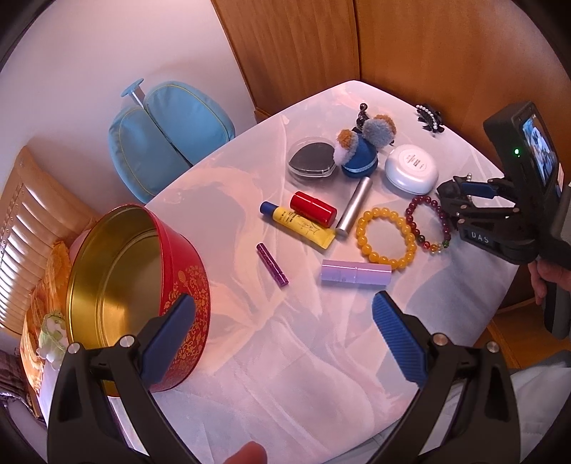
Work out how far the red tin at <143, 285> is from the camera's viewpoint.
11.5 in
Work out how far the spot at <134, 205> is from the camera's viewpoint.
9.5 in
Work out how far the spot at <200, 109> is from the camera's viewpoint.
24.0 in
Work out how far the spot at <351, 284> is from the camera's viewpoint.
8.9 in
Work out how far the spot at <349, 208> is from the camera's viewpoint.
9.8 in
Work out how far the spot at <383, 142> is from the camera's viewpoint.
9.0 in
